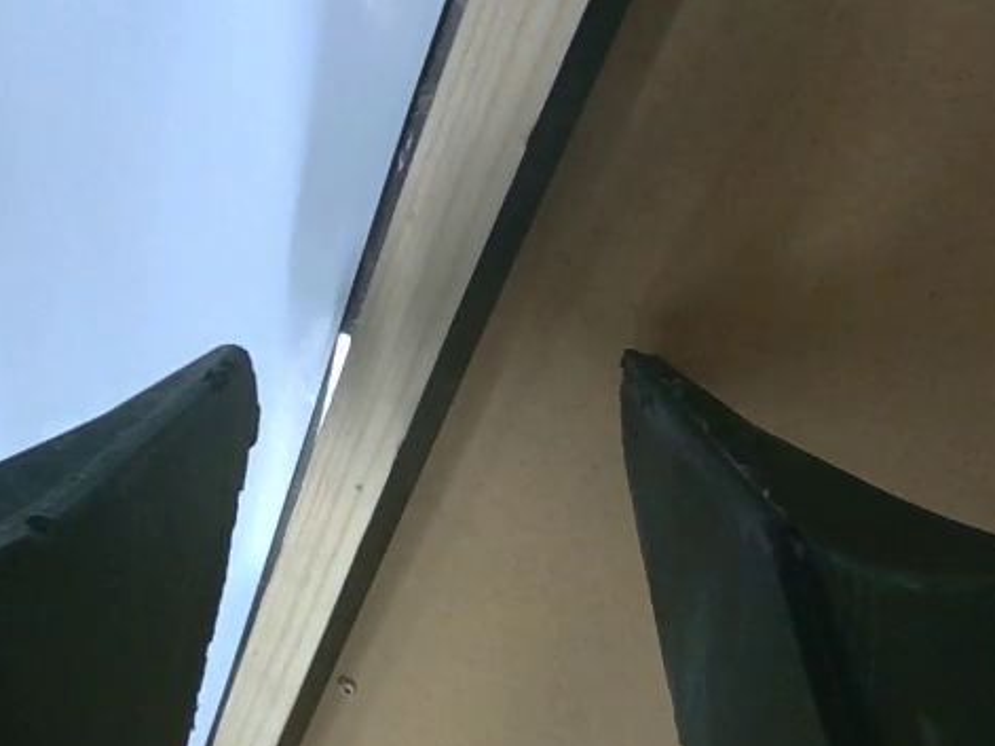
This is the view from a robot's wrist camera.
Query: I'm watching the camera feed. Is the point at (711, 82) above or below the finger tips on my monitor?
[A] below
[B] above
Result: [B]
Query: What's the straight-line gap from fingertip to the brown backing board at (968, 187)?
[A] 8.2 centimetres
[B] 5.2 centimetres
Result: [A]
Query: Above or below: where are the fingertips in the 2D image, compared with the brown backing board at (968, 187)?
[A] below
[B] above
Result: [A]
